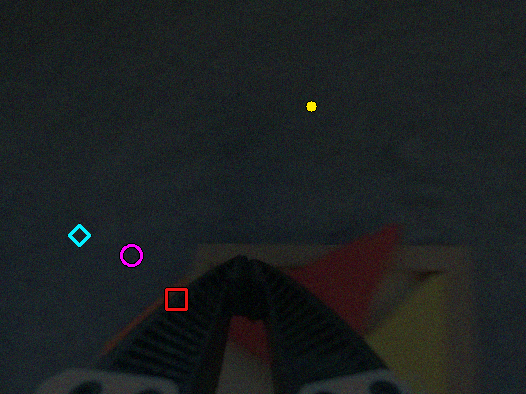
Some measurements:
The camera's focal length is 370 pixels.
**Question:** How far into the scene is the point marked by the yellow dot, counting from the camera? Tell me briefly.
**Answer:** That's 8.1 inches.

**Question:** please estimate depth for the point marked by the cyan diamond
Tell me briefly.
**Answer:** About 8.7 inches.

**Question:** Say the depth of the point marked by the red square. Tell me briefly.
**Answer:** Looks like 3.9 inches.

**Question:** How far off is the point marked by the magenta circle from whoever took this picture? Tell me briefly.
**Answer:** 8.0 inches, roughly.

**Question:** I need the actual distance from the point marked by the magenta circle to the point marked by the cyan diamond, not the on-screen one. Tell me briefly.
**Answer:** Looks like 1.6 inches.

